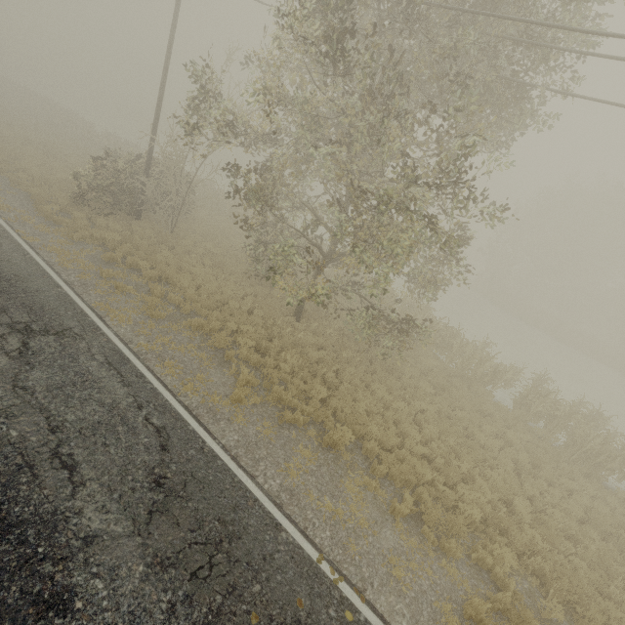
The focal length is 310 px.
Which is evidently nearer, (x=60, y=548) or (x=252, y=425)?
(x=60, y=548)

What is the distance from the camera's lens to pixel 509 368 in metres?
16.1

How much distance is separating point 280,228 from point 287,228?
1.30ft

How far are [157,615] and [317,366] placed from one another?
8315 mm

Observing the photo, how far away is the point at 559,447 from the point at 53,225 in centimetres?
2471

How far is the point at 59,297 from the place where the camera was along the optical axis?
9.81 metres

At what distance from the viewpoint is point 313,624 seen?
5.14 meters

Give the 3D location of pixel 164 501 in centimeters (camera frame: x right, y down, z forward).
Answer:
(-278, 355, 588)

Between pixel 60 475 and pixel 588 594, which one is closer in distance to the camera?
pixel 60 475

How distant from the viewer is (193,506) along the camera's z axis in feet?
19.7

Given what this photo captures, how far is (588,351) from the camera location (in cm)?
3228

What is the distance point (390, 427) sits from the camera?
9.71 meters

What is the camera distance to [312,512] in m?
6.98

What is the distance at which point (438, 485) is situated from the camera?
889cm

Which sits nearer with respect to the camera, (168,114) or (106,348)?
(106,348)

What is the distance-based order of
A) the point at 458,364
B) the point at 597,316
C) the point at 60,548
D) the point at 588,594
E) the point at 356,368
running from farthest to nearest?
the point at 597,316
the point at 458,364
the point at 356,368
the point at 588,594
the point at 60,548

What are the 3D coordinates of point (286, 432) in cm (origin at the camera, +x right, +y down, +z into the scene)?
(-72, 333, 870)

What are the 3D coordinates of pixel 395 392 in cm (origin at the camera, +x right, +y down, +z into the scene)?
(322, 310, 1218)

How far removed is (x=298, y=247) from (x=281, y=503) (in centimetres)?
1121

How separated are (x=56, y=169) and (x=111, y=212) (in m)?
7.97

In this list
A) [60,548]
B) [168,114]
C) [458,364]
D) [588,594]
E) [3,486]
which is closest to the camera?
[60,548]
